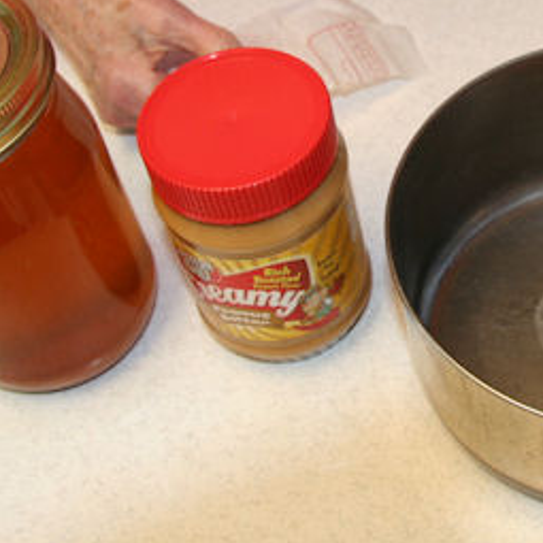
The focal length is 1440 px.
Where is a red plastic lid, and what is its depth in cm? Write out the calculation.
Location: (237, 135)
Edges: (143, 160), (331, 111)
Size in pixels = sqrt((331 - 143)**2 + (160 - 111)**2) = 194 px
Actual size ~ 7.5 cm
Depth = focal length * actual size / size in pixels = 1440 * 7.5 / 194 = 55.7 cm
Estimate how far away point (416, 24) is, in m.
0.76
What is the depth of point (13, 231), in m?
0.55
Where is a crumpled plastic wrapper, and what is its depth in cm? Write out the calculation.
Location: (337, 43)
Edges: (239, 26), (422, 64)
Size in pixels = sqrt((422 - 239)**2 + (64 - 26)**2) = 187 px
Actual size ~ 9.7 cm
Depth = focal length * actual size / size in pixels = 1440 * 9.7 / 187 = 74.7 cm
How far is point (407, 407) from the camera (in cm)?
61.1
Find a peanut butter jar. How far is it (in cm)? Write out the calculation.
Location: (258, 201)
Edges: (211, 54), (305, 356)
Size in pixels = sqrt((305 - 211)**2 + (356 - 54)**2) = 316 px
Actual size ~ 12.3 cm
Depth = focal length * actual size / size in pixels = 1440 * 12.3 / 316 = 56.1 cm
